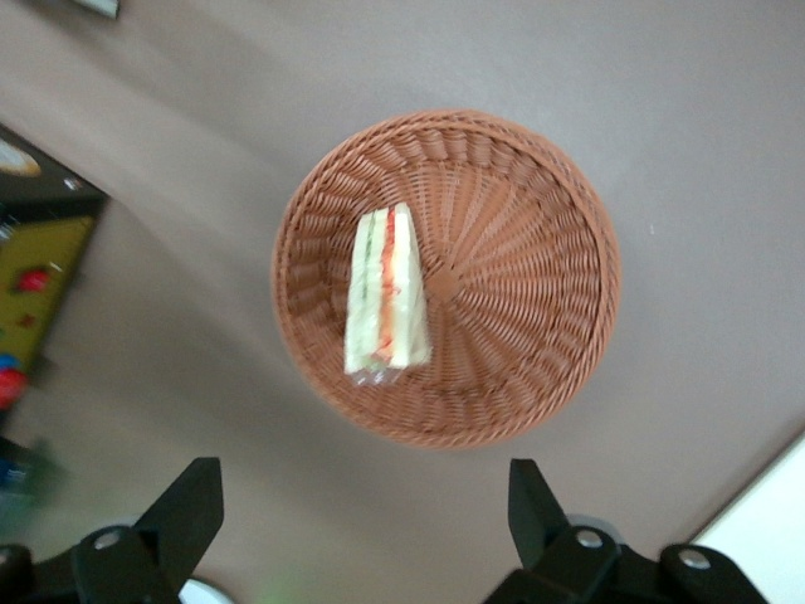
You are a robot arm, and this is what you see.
If only the left half of the picture were kept, would the part of the basket at column 530, row 264 be cropped out?
yes

If the image is split into two equal columns numbered 0 and 1 from the left, which holds the basket at column 530, row 264, column 1 or column 0?
column 1

